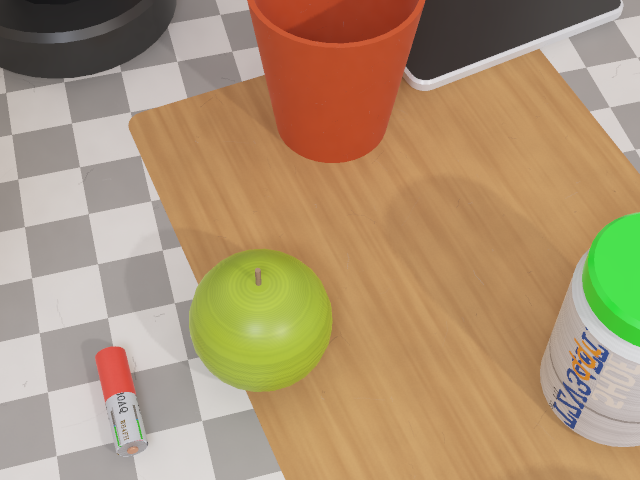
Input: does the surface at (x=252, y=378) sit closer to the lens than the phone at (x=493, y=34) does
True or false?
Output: True.
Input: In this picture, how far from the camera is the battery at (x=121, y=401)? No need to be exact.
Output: 18 inches.
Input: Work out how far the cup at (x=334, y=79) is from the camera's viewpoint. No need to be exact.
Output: 20 inches.
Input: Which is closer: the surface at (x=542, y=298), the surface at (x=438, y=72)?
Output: The surface at (x=542, y=298).
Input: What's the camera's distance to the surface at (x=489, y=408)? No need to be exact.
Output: 19 inches.
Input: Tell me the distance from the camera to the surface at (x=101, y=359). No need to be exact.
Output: 19 inches.
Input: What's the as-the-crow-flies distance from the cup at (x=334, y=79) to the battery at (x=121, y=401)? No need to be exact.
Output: 7 inches.
